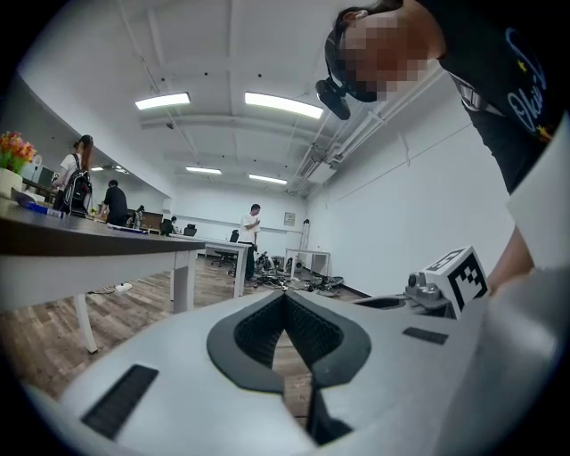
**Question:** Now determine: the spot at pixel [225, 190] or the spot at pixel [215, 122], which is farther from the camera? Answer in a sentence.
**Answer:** Of the spot at pixel [225, 190] and the spot at pixel [215, 122], the more distant from the viewpoint is the spot at pixel [225, 190].

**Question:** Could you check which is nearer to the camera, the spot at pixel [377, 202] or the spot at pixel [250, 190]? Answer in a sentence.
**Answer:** In this photo, of the spot at pixel [377, 202] and the spot at pixel [250, 190], the one closer to the camera is the spot at pixel [377, 202].

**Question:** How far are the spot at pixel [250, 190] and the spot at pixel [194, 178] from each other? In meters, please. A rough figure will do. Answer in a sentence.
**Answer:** The segment joining the spot at pixel [250, 190] and the spot at pixel [194, 178] has a length of 2.4 metres.

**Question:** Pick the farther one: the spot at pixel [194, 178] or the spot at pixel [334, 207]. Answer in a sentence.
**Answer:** Looking at the spot at pixel [194, 178] and the spot at pixel [334, 207], the one further back is the spot at pixel [194, 178].

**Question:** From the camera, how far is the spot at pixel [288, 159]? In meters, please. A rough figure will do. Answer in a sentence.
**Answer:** From the lens, the spot at pixel [288, 159] is about 3.8 metres away.

